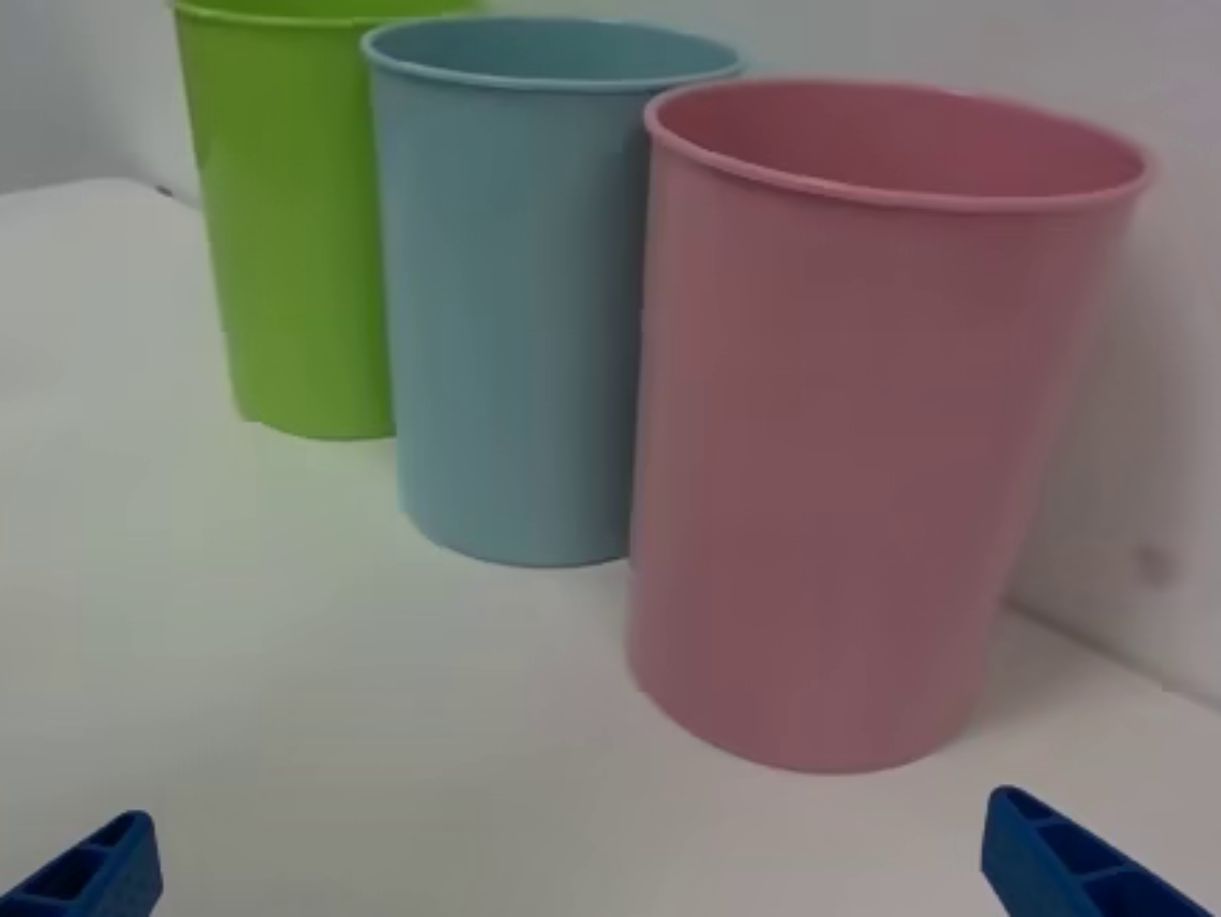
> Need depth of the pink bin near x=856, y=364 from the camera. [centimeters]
Around 32.8 centimeters
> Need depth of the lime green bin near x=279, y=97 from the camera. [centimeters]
Around 52.0 centimeters
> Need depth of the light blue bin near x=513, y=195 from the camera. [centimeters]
Around 42.7 centimeters
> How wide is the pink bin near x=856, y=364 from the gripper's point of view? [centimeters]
Around 14.0 centimeters
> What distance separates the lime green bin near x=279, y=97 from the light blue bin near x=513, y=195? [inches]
Around 6.5 inches
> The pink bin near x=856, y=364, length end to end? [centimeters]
Around 26.0 centimeters
